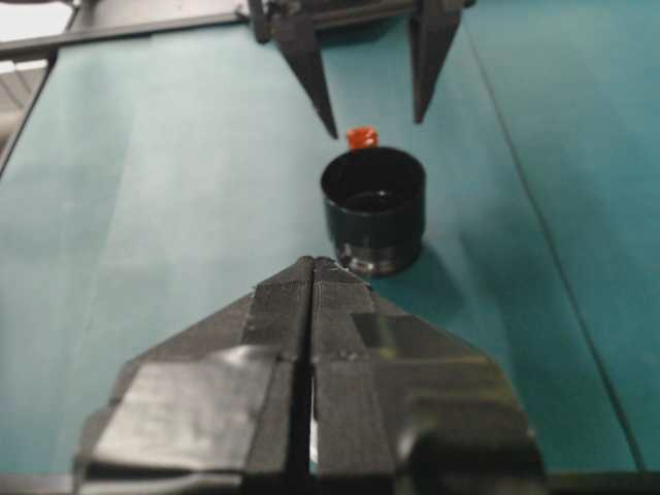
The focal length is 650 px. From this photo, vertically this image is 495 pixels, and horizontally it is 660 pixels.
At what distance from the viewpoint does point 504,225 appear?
488mm

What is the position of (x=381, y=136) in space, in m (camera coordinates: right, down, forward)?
(0.034, -0.128, 0.585)

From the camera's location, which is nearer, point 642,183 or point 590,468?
point 590,468

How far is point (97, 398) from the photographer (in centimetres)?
41.5

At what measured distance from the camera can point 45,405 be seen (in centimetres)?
41.5

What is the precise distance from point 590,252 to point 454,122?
0.637 ft

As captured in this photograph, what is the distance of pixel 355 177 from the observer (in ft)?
1.534

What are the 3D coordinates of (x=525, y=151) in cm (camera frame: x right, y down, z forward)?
(15.5, -10.8, 54.9)

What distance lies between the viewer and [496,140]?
56.3 cm

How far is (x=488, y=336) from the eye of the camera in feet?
1.369

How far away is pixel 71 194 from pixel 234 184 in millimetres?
150

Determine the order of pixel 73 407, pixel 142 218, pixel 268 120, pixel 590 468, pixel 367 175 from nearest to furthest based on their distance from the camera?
pixel 590 468 < pixel 73 407 < pixel 367 175 < pixel 142 218 < pixel 268 120

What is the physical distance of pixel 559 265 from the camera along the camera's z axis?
17.88 inches

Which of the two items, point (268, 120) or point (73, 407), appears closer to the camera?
point (73, 407)

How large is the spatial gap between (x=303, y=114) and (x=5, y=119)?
0.384 m

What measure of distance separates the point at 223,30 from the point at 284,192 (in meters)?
0.337

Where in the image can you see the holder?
(373, 206)

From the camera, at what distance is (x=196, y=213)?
0.535m
